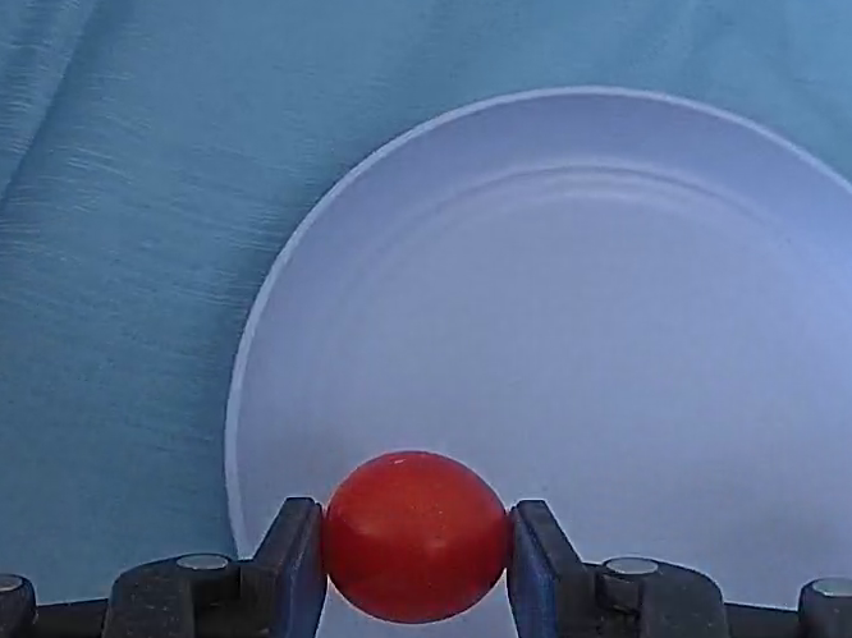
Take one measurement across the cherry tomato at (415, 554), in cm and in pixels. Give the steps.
Physical span ~ 2.6 cm
Opposite edges: (415, 451), (415, 623)
Span in pixels = 623 - 451 = 172 px
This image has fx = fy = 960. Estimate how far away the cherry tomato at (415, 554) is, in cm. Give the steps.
Distance = focal length * physical span / span in pixels = 960 * 2.6 / 172 = 14.5 cm
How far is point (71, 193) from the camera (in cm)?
24.8
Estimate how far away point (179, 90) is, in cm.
26.5
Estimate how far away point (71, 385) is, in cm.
22.4
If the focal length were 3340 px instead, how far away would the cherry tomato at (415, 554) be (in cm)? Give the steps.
Distance = focal length * physical span / span in pixels = 3340 * 2.6 / 172 = 50.5 cm
